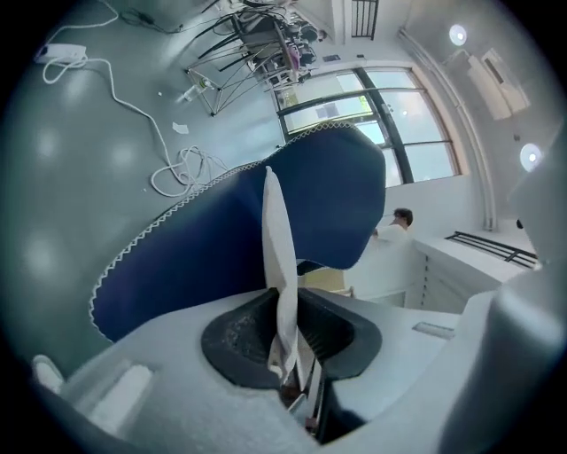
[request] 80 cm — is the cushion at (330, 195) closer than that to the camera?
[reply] yes
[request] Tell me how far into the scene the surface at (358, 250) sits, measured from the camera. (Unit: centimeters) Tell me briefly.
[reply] The depth of the surface at (358, 250) is 42.5 cm.
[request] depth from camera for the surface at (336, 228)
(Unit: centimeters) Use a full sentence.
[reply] The distance from the camera to the surface at (336, 228) is 38.1 cm.
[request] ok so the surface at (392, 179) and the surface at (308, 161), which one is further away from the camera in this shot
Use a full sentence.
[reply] Given the surface at (392, 179) and the surface at (308, 161), the farther one from the lens is the surface at (392, 179).
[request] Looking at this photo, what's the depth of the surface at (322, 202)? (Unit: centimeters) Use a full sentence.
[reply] The camera sees the surface at (322, 202) at a depth of 33.2 cm.
